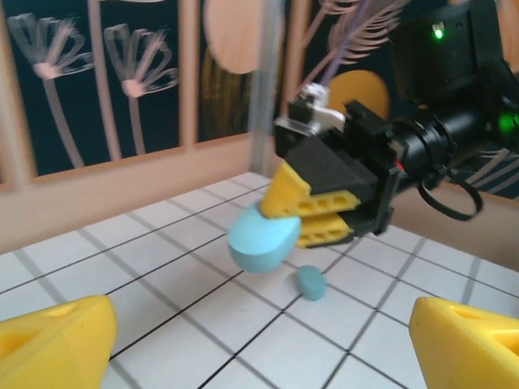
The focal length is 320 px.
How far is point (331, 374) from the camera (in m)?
0.367
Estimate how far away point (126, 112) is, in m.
0.618
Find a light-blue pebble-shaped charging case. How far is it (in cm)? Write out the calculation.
Pixel: (261, 241)
Edge pixels: (230, 228), (289, 251)
Apparent size = sqrt((289 - 230)^2 + (251 - 228)^2) = 63 px
Actual size: about 4.3 cm
Distance = focal length * actual size / apparent size = 320 * 4.3 / 63 = 21.8 cm
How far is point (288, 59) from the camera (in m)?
0.846
